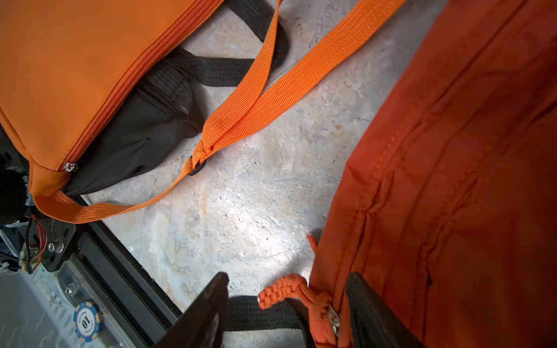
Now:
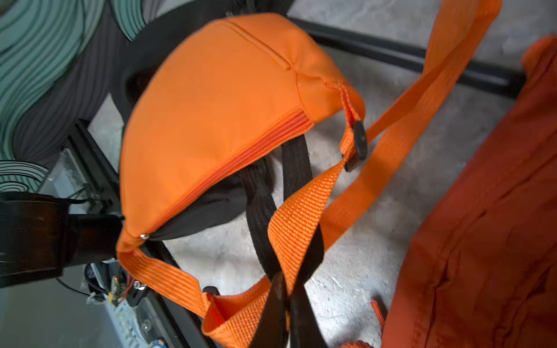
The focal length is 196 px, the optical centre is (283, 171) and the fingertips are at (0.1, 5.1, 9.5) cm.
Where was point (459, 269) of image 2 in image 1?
[391, 190]
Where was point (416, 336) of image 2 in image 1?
[342, 258]
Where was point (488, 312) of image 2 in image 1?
[416, 231]
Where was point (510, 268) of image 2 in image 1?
[442, 183]
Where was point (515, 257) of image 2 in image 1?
[448, 170]
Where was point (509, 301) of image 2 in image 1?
[437, 218]
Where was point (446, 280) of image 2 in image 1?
[378, 201]
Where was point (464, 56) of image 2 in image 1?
out of view
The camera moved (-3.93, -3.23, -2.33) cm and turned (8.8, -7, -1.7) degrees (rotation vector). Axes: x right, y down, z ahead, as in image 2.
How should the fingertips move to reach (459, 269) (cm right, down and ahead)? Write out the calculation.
In image 1: (391, 190)
Lens distortion: small, but non-square pixels can throw off triangulation
Estimated depth ~ 13.9 cm
Right of the camera ~ 12.5 cm
Down from the camera ~ 6.5 cm
Offset = (right, down, depth) - fingertips = (12.5, 6.5, 13.9) - (0.1, 5.1, 9.5) = (12.4, 1.4, 4.4) cm
If I closed now, would that point be between the fingertips? no
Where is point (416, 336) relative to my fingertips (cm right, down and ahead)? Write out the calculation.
In image 1: (342, 258)
Lens distortion: small
With the camera's turn undone = (342, 258) rotated by (-8.8, 7, 1.7) degrees = (373, 305)
Disparity in x = 373 - 416 = -43 px
Pixels from centre = 373 - 283 = 90 px
Depth = (focal length * move right - pixels from centre * move ahead) / disparity = (196 * (-3.93) - 90 * (-2.33)) / (-43) = (-770.28 - (-209.7)) / (-43) = -560.58 / (-43) = 13.0 cm
Right of the camera ~ 8.9 cm
Down from the camera ~ 10.2 cm
Offset = (right, down, depth) - fingertips = (8.9, 10.2, 13.0) - (0.1, 5.1, 9.5) = (8.8, 5.1, 3.5) cm
If I closed now, would that point be between the fingertips? no
